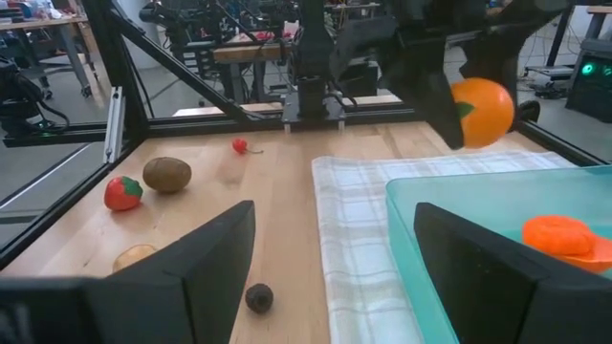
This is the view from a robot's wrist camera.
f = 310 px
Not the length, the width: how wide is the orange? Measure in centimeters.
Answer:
3.5 cm
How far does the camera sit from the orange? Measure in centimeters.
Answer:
21.4 cm
